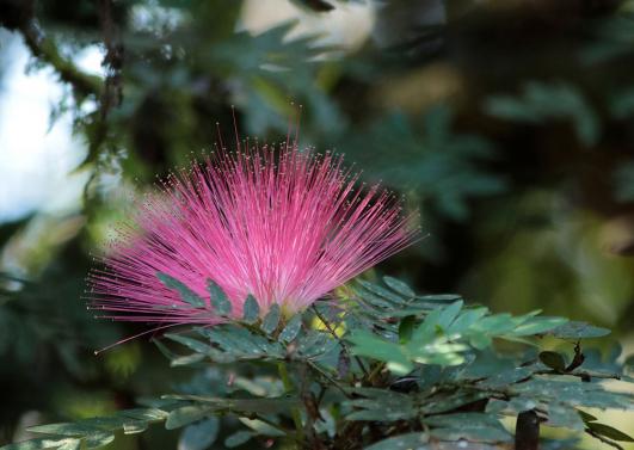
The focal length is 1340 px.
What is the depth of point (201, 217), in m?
0.322
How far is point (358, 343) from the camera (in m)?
0.279
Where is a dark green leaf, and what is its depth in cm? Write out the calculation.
Position in the image: (468, 427)
Edges: (425, 423), (510, 435)
Span in pixels = sqrt((510 - 425)^2 + (435 - 423)^2) = 86 px
Physical span ≈ 1.8 cm
Distance = focal length * physical span / span in pixels = 1340 * 1.8 / 86 = 28.0 cm
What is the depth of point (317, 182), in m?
0.323
